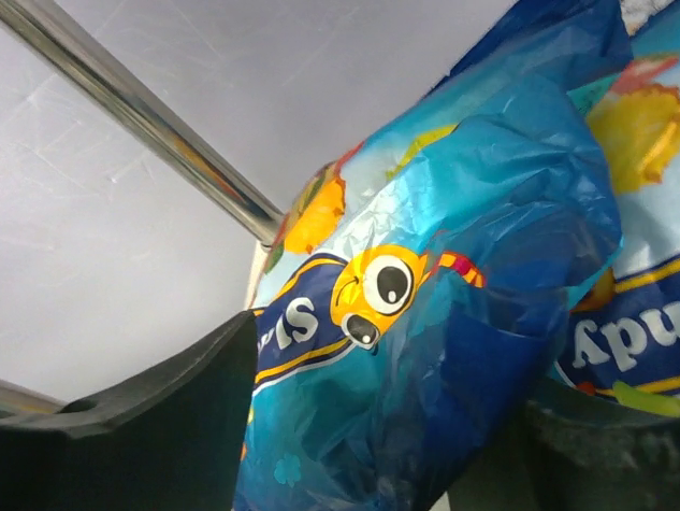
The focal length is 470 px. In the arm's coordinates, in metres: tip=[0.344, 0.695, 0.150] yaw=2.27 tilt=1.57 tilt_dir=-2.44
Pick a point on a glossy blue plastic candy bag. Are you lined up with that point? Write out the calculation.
Glossy blue plastic candy bag: at (436, 293)
Where the gripper would land if lowered vertically: (339, 320)
Offset right in the picture ≈ 0.043 m
Offset up in the picture ≈ -0.022 m (as if seen from straight overhead; perspective puts the point's pixel above the landing spot)
Picture right, in the arm's axes = (cos(yaw), sin(yaw)) = (cos(2.27), sin(2.27)) = (-0.644, 0.765)
Picture up, in the arm's axes = (-sin(yaw), cos(yaw)) = (-0.765, -0.644)
Move = offset right × picture right + offset up × picture up = 0.043 × (-0.644, 0.765) + (-0.022) × (-0.765, -0.644) = (-0.011, 0.047) m
New position = tip + move = (0.344, 0.695) + (-0.011, 0.047) = (0.333, 0.742) m
Length of the move = √((-0.011)² + 0.047²) = 0.048 m
Lined up (within 0.02 m)? 0.048 ≥ 0.02, so no
